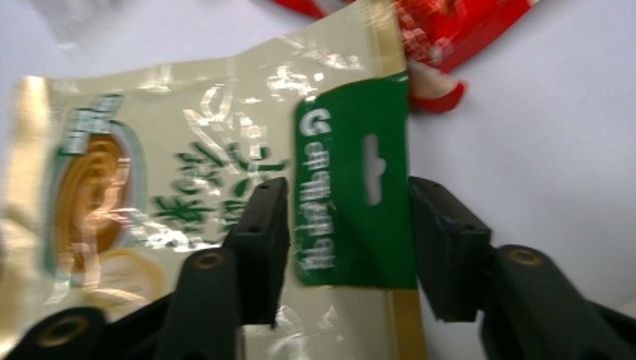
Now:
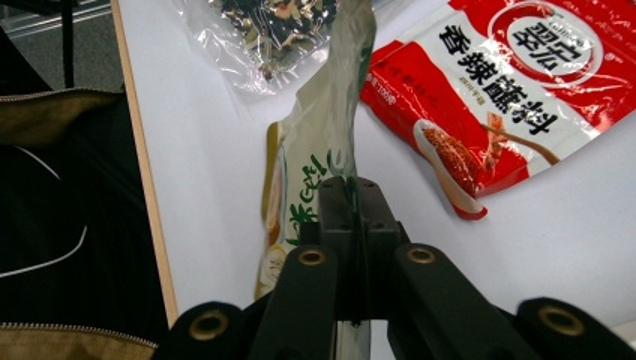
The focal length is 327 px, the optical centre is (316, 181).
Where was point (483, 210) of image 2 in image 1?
[459, 87]
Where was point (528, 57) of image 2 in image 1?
out of view
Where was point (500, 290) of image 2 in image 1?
[522, 218]
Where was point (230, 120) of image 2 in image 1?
[63, 76]
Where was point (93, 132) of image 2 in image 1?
out of view
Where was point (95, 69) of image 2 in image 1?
hidden
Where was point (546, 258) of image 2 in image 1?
[597, 141]
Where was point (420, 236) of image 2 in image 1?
hidden
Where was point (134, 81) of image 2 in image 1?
out of view
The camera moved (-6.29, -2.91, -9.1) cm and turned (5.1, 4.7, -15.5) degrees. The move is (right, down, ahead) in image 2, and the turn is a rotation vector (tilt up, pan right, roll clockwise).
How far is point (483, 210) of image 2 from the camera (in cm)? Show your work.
In image 1: (459, 87)
Lens distortion: small
Corrected for the turn = (459, 87) rotated by (-5.1, -4.7, 15.5) degrees = (441, 156)
Parallax in y = 156 − 210 = -54 px
Pixels from centre = 156 − 181 = -25 px
Depth = (focal length × move down − pixels from centre × move ahead) / parallax = (327 × (-2.91) − (-25) × (-9.1)) / (-54) = (-951.57 − 227.5) / (-54) = -1179.07 / (-54) = 21.8 cm
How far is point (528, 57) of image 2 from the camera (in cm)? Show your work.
In image 1: out of view, so can't triangulate
Estimated depth ≈ 25.0 cm
